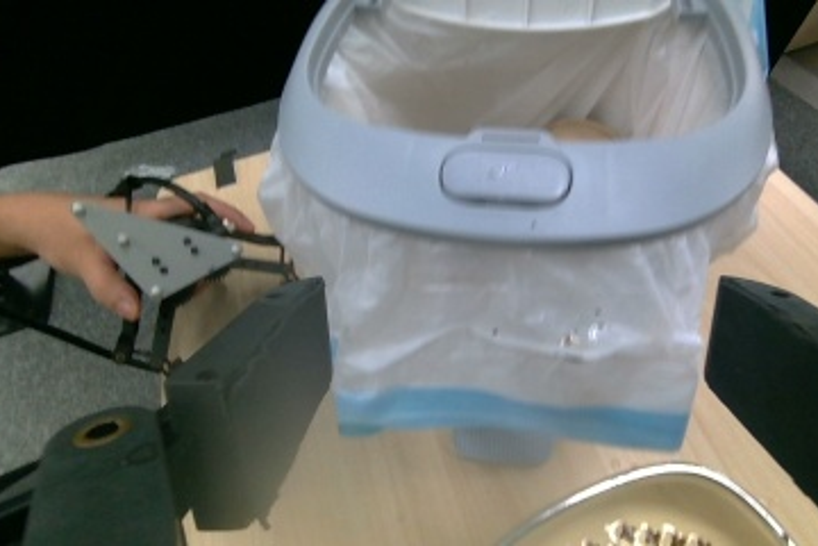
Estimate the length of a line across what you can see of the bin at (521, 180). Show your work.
Physical size ≈ 18.1 cm
Edges: (276, 230), (748, 230)
Size in pixels = 748 − 276 = 472 px
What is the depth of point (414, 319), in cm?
18.4
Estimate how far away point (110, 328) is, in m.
1.182
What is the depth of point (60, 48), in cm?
112.0
